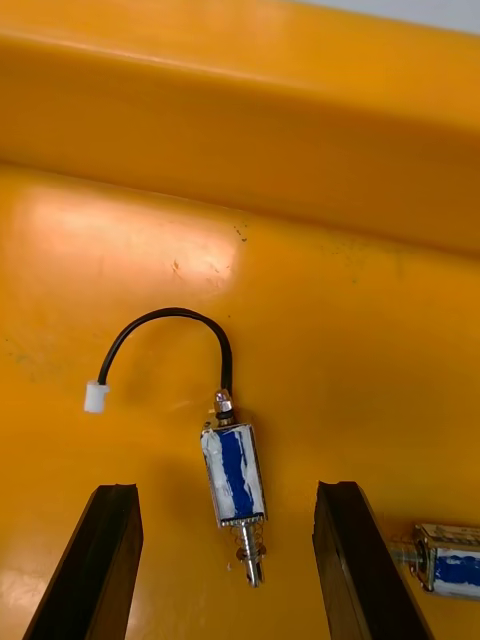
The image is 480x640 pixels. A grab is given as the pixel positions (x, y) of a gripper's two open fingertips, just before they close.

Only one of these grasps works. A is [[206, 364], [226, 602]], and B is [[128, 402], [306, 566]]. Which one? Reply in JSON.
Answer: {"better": "A", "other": "slips"}

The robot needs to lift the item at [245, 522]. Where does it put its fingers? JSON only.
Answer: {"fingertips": [[180, 493], [298, 471]]}

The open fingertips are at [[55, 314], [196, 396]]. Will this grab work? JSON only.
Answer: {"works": true}

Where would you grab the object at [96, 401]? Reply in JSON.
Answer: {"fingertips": [[52, 345], [194, 374]]}

